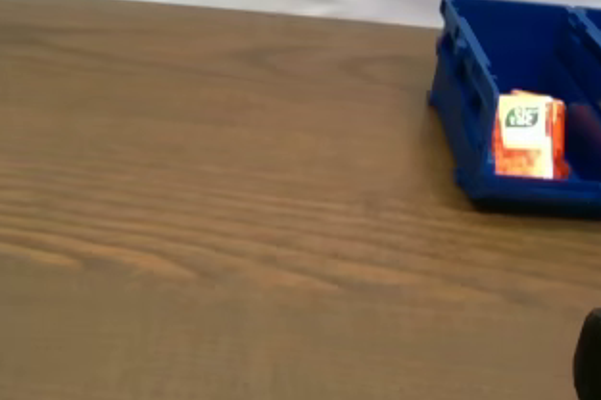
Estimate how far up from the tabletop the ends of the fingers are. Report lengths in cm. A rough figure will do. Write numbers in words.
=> sixteen centimetres
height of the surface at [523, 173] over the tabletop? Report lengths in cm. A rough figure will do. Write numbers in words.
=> three centimetres
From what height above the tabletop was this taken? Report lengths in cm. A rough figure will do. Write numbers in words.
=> twenty-four centimetres
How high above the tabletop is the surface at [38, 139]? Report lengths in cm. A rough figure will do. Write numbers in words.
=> zero centimetres
